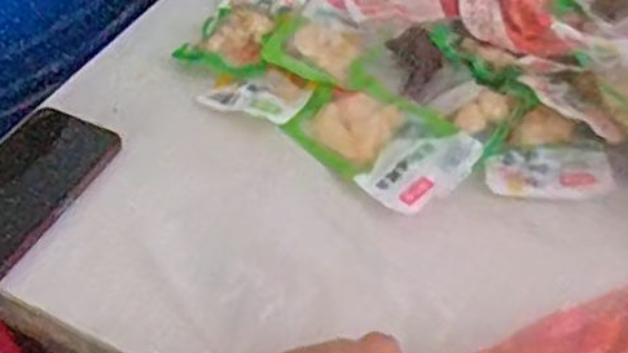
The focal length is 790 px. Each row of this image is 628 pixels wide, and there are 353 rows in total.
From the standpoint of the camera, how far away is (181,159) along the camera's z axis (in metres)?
0.572

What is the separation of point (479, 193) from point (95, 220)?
26.2cm

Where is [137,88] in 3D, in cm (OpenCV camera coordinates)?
(-14.1, -7.0, 62.6)

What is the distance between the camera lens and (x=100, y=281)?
49.4cm

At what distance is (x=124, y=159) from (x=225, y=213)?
9.6cm

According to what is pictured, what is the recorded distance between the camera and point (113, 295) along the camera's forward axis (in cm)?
48.8

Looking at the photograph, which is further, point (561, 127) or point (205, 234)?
point (561, 127)

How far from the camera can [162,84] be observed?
2.064 feet

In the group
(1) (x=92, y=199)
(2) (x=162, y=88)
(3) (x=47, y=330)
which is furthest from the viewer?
(2) (x=162, y=88)

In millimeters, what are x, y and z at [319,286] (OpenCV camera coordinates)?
(2, 69, 498)

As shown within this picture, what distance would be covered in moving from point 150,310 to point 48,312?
64mm

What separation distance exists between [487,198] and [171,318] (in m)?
0.228

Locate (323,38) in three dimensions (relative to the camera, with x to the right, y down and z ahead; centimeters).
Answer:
(0.6, -11.2, 64.8)

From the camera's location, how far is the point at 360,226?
0.532m

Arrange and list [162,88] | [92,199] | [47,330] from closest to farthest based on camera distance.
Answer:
[47,330] → [92,199] → [162,88]

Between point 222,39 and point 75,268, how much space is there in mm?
249

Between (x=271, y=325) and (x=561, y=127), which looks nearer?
(x=271, y=325)

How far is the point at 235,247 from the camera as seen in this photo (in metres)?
0.515

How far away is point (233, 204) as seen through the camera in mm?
540

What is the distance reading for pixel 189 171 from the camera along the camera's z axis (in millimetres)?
564

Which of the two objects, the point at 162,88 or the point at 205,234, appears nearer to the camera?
the point at 205,234

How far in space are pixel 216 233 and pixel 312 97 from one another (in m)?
0.148

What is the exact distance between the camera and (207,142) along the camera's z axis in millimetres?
583
